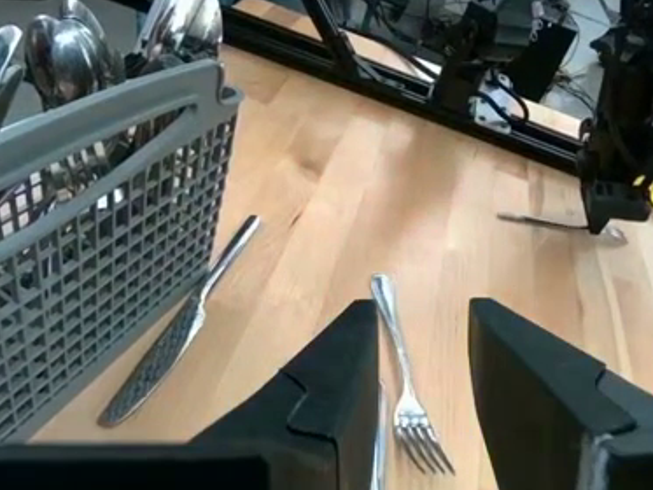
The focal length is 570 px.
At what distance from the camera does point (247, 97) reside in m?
0.678

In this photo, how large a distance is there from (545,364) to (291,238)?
44.5 centimetres

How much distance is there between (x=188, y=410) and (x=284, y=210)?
0.733ft

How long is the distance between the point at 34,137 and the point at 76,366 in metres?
0.167

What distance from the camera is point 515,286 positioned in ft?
1.781

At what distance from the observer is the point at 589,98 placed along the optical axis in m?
3.264

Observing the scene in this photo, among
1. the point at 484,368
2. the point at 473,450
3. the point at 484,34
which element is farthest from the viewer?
the point at 484,34

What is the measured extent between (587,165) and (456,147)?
17.5cm

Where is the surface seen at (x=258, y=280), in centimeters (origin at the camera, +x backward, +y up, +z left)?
(-46.6, -2.9, 5.4)

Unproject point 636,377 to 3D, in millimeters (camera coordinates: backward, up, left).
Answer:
(-491, -119, -279)

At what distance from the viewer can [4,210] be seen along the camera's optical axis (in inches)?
9.09

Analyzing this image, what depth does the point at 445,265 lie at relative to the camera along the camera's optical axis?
21.29 inches

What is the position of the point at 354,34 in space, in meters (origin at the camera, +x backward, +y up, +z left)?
(-0.896, 0.337, -0.046)

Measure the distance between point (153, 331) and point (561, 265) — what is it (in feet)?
1.363

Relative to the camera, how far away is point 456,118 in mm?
746

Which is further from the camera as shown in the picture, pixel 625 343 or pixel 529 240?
pixel 529 240

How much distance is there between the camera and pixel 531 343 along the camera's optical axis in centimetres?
8.2

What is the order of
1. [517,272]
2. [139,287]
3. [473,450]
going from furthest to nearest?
[517,272] > [473,450] > [139,287]

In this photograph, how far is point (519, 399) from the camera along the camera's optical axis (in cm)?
7.7

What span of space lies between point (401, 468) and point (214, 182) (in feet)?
0.739

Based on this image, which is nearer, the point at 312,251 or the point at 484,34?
the point at 312,251

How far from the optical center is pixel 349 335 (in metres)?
0.086

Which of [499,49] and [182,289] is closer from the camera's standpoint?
[182,289]
